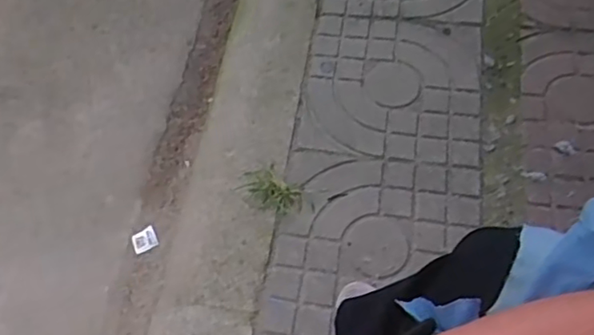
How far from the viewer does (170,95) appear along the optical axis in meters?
1.145

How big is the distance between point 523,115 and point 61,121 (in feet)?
2.717

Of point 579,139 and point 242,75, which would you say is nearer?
point 579,139

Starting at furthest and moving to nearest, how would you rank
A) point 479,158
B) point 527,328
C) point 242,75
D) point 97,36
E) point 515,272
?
point 97,36 > point 242,75 > point 479,158 > point 515,272 > point 527,328

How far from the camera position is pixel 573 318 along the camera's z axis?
1.202ft

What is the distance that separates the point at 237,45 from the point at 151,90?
185 mm

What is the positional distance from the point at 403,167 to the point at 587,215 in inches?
21.15

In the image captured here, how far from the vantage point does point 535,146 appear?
1.030 metres

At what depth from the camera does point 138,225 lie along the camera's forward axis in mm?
1037

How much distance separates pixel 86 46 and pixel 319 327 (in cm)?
73.7

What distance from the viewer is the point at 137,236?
3.361 feet

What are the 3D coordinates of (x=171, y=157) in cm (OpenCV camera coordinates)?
(-22.4, -1.8, 108.5)

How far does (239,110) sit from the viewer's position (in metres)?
1.081

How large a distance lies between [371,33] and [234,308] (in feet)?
1.842

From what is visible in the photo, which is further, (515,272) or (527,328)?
(515,272)

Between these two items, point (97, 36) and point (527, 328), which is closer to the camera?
point (527, 328)

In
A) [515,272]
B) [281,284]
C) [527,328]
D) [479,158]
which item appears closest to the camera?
[527,328]

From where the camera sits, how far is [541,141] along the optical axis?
1034 mm

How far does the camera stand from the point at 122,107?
1.136 meters

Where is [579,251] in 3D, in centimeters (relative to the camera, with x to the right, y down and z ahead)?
(18.6, 5.5, 41.5)

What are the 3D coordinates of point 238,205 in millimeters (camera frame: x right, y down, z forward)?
(-92, 60, 965)

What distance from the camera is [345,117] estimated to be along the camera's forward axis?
1.061 m

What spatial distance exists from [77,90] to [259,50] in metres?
0.364
